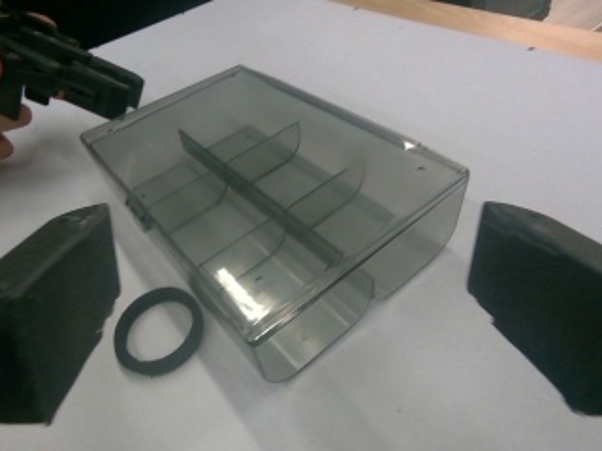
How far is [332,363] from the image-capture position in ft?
0.590

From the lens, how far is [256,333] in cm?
14.0

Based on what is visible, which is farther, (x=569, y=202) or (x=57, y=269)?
(x=569, y=202)

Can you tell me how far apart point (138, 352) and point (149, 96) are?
26.9 centimetres

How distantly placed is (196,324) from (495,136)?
0.741ft

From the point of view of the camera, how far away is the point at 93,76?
0.813 ft

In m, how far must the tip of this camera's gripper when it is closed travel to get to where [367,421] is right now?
0.090

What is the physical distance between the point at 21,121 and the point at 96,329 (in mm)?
280

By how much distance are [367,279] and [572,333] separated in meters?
0.098

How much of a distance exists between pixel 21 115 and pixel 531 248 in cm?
33.2

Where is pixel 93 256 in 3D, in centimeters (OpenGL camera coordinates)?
(-4.3, -0.6, -8.0)

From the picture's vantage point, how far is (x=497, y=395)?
6.54 inches

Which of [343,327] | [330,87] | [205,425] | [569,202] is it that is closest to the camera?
[205,425]

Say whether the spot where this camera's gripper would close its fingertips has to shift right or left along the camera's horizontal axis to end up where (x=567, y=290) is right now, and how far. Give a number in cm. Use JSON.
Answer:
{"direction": "right", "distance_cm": 4.9}

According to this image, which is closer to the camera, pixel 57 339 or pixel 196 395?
pixel 57 339

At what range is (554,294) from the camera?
0.080 meters

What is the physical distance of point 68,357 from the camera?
72 mm

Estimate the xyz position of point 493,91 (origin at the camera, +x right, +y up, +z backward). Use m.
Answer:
(0.144, 0.102, -0.321)

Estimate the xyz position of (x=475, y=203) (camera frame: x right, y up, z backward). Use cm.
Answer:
(9.7, 1.2, -24.0)

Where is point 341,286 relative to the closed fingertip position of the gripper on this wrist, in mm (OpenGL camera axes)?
(17, -17, -47)

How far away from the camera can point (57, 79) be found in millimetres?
243

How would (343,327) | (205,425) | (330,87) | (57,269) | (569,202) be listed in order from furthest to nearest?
(330,87) → (569,202) → (343,327) → (205,425) → (57,269)

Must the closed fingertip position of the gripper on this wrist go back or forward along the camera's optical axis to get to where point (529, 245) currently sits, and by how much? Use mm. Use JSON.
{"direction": "back", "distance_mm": 29}

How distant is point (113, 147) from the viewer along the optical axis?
0.816ft

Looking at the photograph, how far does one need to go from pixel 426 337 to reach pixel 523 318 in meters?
0.103

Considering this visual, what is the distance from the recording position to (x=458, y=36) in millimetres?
393

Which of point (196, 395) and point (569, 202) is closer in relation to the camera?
point (196, 395)
